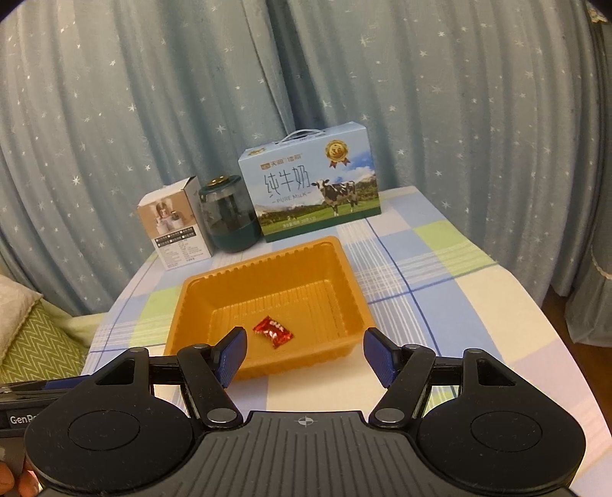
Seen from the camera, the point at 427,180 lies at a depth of 31.3 inches.
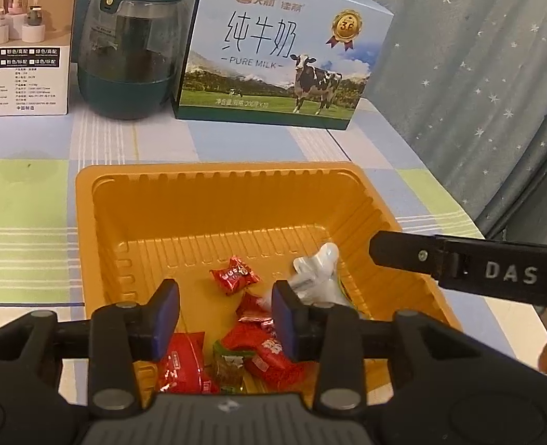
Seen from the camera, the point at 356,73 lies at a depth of 20.7 inches.
